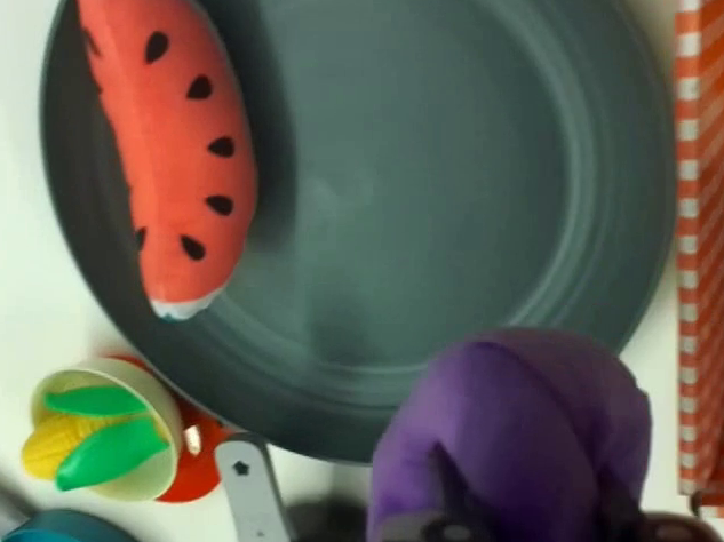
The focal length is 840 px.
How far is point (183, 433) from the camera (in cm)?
42.0
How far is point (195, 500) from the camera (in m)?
0.46
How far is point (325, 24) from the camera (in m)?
0.32
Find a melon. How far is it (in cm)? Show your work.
Position in the image: (184, 149)
Opposite edges: (118, 150), (246, 119)
Size in the image = sqrt((246 - 118)**2 + (150 - 119)**2) = 132 px
Actual size ~ 5.0 cm
Depth = focal length * actual size / size in the image = 840 * 5.0 / 132 = 31.8 cm
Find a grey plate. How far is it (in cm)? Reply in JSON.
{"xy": [411, 183], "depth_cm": 34.8}
